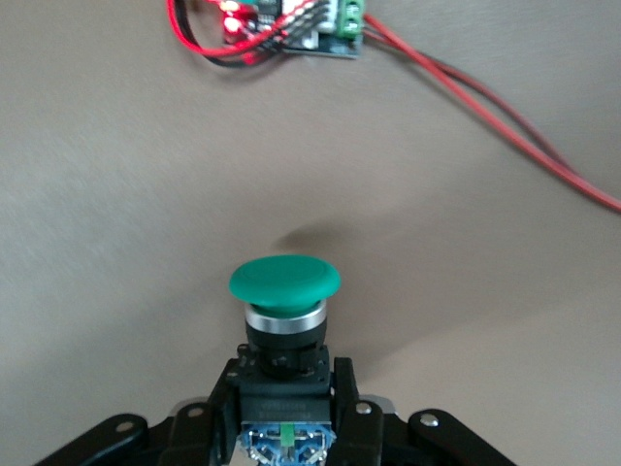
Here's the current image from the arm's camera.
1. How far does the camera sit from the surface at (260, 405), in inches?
Close to 4.9 in.
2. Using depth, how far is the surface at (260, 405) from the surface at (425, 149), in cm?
I'd say 11.4 cm.
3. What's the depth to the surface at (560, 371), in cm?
I'd estimate 18.6 cm.
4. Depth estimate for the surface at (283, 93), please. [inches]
Depth: 5.7 in.
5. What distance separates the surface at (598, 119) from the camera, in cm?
Approximately 15.2 cm.
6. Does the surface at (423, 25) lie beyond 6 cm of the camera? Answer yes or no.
Yes.
